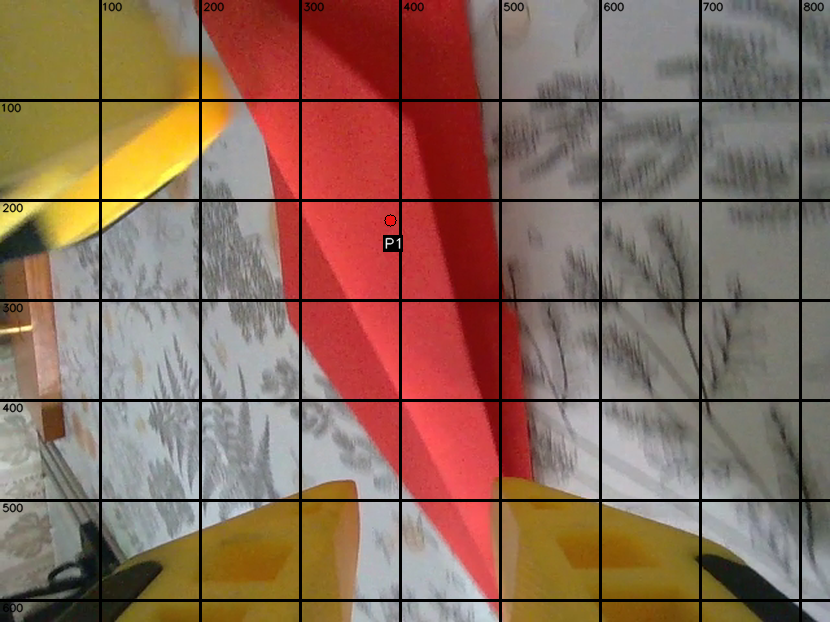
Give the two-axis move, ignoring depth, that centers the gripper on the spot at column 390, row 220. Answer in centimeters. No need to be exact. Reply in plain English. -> The sideways and vertical offset from the gripper's axis to the spot at column 390, row 220 is 1 centimetre to the left and 4 centimetres up.
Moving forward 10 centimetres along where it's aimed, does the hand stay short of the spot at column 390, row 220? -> no
